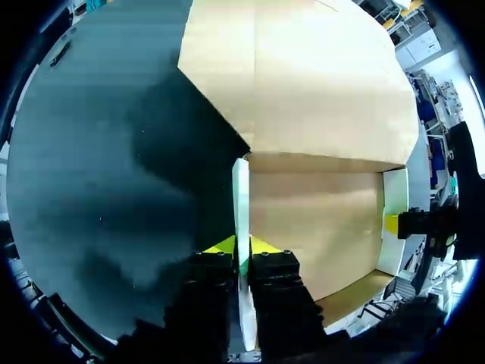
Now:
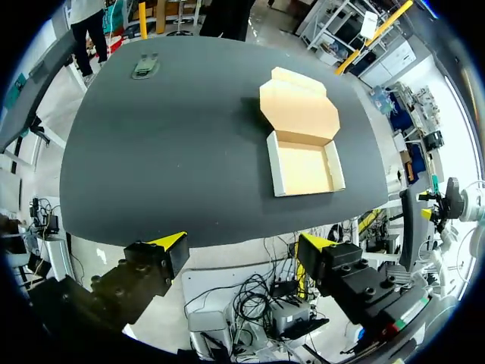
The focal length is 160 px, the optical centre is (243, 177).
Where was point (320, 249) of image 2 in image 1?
on the gripper
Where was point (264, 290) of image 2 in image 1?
hidden
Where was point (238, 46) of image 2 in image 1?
out of view
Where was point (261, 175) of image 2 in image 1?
hidden
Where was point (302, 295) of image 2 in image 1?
hidden
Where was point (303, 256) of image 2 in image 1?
on the gripper
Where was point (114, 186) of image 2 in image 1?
out of view
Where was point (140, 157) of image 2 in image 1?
out of view
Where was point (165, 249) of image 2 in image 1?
on the gripper
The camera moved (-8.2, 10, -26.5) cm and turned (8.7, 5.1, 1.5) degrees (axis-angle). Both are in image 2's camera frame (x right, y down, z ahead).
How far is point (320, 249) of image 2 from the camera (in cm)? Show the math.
In image 1: it moves with the camera, so can't triangulate
Depth ~ 8.1 cm
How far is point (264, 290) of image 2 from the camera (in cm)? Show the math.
In image 1: hidden, so can't triangulate
Depth ~ 88.2 cm
